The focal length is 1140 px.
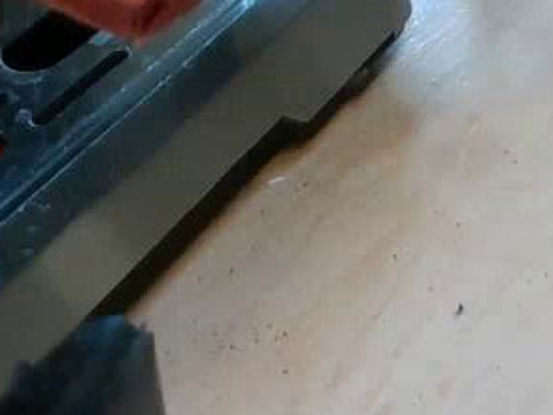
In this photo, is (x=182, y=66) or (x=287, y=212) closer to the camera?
(x=182, y=66)

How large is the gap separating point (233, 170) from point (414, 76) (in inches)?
3.06

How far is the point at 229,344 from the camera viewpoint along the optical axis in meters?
0.325

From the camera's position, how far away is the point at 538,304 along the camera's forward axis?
1.074ft

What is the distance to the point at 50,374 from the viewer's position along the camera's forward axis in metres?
0.106

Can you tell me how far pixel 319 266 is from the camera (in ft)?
1.126

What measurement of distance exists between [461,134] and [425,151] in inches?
0.59

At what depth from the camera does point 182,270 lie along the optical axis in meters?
0.345

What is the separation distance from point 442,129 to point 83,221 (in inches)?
5.50

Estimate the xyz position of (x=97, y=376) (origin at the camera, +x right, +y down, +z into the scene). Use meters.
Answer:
(-0.016, 0.015, 0.104)

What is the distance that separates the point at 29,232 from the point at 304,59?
0.111 m

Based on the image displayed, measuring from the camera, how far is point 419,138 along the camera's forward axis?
38.1 cm

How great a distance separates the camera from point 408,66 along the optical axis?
1.335 ft

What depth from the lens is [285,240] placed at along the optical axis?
351 millimetres

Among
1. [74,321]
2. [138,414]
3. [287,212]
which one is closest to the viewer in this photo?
[138,414]

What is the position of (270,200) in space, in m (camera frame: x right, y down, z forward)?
(-0.002, -0.002, 0.364)

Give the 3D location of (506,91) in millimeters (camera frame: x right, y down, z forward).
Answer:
(81, -41, 395)

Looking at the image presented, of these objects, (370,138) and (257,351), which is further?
(370,138)

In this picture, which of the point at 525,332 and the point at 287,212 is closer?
the point at 525,332

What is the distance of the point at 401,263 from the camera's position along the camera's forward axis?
1.121 feet

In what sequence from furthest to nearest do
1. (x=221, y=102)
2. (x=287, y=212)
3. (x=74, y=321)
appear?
(x=287, y=212)
(x=221, y=102)
(x=74, y=321)

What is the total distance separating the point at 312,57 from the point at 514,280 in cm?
9.4

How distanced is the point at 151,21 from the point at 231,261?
0.733 feet
